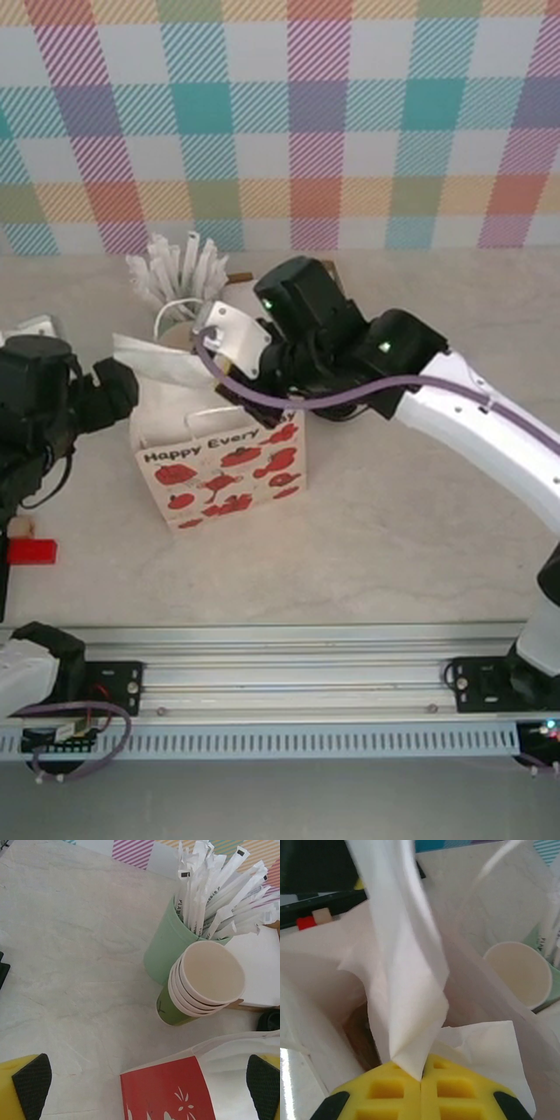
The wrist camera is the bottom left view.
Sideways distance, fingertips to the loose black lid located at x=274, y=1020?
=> Right 24.7 centimeters
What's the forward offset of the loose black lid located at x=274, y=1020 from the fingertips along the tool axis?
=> 29.4 centimeters
